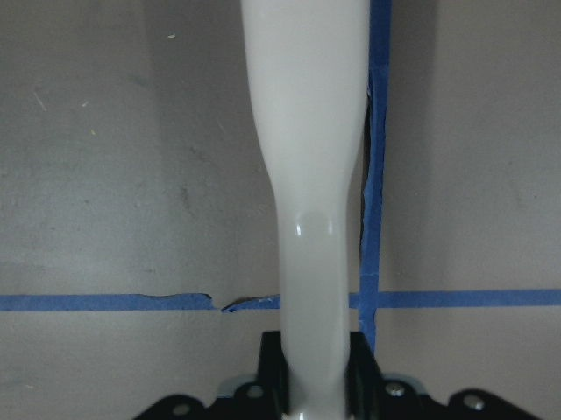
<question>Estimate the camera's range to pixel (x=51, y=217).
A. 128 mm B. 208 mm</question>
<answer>B</answer>
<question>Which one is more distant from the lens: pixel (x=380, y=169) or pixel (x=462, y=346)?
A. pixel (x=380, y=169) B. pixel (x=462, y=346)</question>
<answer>B</answer>
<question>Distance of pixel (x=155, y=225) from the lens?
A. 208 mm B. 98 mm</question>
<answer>A</answer>
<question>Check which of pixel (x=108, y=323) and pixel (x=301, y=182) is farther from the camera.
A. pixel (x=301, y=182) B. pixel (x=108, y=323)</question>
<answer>B</answer>
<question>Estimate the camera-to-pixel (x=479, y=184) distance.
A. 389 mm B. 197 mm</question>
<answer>B</answer>
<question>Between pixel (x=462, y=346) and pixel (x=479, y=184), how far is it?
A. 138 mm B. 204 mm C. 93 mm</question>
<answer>C</answer>
